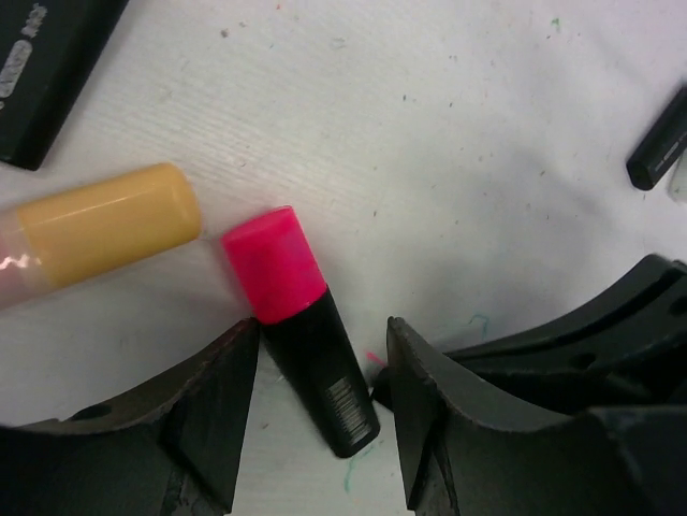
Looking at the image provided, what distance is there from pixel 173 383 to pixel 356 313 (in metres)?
0.09

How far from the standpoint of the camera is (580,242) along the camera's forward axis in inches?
9.29

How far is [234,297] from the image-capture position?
5.76 inches

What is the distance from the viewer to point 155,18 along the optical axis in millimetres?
120

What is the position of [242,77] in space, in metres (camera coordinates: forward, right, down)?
(0.135, -0.035, -0.059)

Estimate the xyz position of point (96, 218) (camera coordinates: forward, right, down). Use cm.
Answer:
(10.7, -6.6, -1.1)

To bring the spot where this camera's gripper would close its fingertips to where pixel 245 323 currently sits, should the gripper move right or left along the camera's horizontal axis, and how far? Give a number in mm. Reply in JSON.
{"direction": "left", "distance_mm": 27}

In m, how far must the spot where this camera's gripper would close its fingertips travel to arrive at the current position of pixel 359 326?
0.03

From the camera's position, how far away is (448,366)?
0.341ft

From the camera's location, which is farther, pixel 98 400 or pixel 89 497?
pixel 98 400

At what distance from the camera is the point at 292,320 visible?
138 millimetres

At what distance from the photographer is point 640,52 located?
0.23 meters

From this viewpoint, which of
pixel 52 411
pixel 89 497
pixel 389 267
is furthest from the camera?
pixel 389 267

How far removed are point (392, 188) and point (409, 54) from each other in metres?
0.05

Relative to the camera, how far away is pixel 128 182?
0.364ft

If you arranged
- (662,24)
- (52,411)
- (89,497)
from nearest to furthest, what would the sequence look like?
1. (89,497)
2. (52,411)
3. (662,24)

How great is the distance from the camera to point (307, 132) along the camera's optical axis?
0.15 m

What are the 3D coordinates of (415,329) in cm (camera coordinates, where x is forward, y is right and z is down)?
(18.9, 3.0, 3.1)

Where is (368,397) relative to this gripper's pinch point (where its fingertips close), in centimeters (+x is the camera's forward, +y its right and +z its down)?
(2.4, 1.6, 3.2)

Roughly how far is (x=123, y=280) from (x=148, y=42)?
0.232ft

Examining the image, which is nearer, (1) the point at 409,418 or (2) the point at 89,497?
(2) the point at 89,497

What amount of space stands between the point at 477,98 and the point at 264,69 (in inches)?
3.76

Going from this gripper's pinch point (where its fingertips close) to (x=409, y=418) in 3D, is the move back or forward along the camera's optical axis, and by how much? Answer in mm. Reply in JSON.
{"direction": "back", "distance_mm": 48}

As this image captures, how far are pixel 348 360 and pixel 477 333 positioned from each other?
8.2 centimetres

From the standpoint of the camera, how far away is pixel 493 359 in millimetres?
155

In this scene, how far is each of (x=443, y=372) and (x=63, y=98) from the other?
11.8 centimetres

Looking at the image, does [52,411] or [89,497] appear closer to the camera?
[89,497]
